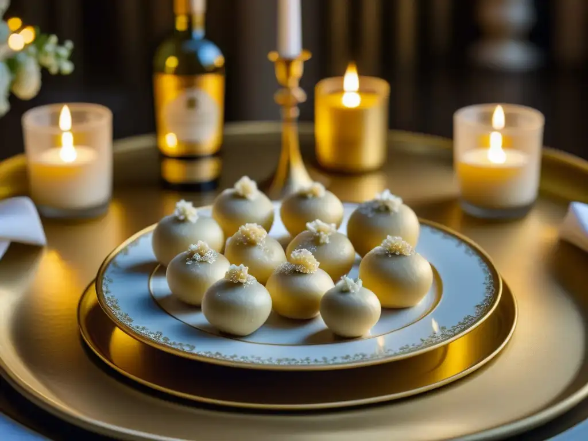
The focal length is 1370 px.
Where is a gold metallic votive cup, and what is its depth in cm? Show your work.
Location: (351, 126)
Opposite edges: (348, 171), (360, 76)
Apparent size = √((360 - 348)² + (171 - 76)²) = 96 px
True size ≈ 8.4 cm
Depth = focal length · true size / apparent size = 1370 · 8.4 / 96 = 119.9 cm
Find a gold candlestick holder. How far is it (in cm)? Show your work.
Location: (290, 141)
Opposite edges: (286, 195), (290, 58)
Apparent size = √((290 - 286)² + (195 - 58)²) = 137 px
True size ≈ 11.6 cm
Depth = focal length · true size / apparent size = 1370 · 11.6 / 137 = 116.0 cm
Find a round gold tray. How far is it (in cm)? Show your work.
Location: (295, 383)
Opposite edges: (86, 342), (489, 360)
Apparent size = √((489 - 86)² + (360 - 342)²) = 403 px
True size ≈ 25.3 cm
Depth = focal length · true size / apparent size = 1370 · 25.3 / 403 = 86.0 cm
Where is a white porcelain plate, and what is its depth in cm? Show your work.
Location: (301, 339)
Opposite edges: (107, 313), (495, 304)
Apparent size = √((495 - 107)² + (313 - 304)²) = 388 px
True size ≈ 25.3 cm
Depth = focal length · true size / apparent size = 1370 · 25.3 / 388 = 89.3 cm
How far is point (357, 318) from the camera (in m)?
0.86
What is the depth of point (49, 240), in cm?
104.6
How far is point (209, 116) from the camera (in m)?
1.16
